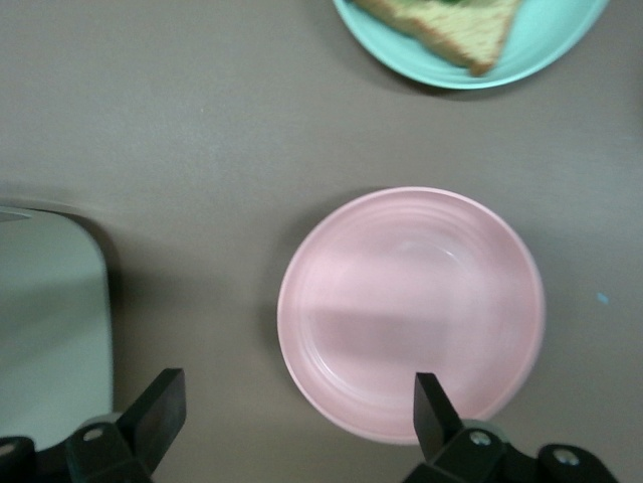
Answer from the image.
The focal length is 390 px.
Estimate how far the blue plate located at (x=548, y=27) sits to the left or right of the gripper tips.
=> 6.6 inches to the right, more or less.
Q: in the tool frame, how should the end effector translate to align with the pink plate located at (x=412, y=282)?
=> Roughly 3.2 inches to the right and 0.8 inches up.
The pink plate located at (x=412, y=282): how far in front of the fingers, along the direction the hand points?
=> 5.9 inches in the pointing direction.
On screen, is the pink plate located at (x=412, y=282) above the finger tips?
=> Yes.
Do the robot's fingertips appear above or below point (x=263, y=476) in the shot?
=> In the shot, the robot's fingertips are above point (x=263, y=476).
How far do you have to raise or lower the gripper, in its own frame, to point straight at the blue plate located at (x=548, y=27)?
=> 8.1 inches up.
